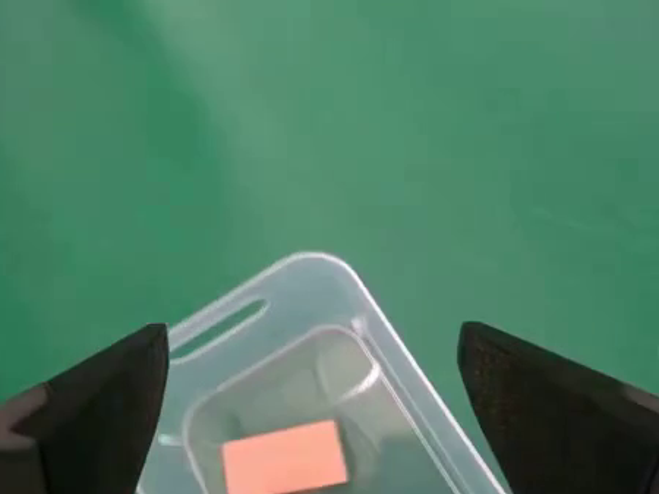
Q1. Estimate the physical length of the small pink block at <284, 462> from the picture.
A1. 0.060 m

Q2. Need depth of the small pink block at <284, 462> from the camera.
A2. 0.237 m

